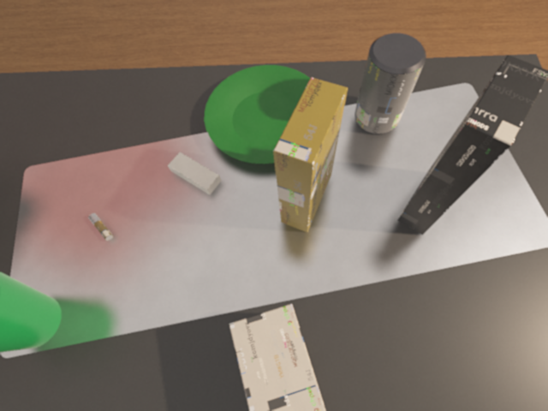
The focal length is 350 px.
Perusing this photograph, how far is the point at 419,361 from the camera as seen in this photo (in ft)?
1.247

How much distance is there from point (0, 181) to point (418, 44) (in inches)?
23.76

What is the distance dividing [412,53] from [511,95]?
0.159 meters

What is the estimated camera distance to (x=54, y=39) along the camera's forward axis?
1524mm

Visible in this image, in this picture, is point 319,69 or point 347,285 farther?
point 319,69

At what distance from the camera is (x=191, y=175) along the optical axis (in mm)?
475

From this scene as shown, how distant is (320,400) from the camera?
0.305m

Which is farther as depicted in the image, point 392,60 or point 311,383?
point 392,60

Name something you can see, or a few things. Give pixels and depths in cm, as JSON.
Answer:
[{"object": "plate", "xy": [253, 110], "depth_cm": 53.1}, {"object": "block", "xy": [194, 173], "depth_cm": 47.6}, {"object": "box", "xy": [476, 141], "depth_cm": 27.4}]

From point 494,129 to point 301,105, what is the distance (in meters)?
0.157

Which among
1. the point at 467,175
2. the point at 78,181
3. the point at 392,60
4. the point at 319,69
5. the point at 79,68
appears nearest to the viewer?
the point at 467,175

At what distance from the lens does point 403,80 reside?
40.6cm

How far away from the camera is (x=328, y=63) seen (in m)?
0.569

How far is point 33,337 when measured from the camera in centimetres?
38.1

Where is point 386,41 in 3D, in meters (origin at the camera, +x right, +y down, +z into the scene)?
(0.135, -0.196, 0.414)

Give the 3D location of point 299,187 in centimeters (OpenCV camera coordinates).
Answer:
(2.5, -1.8, 34.5)

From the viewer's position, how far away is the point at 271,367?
0.318 meters

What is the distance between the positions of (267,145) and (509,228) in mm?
333
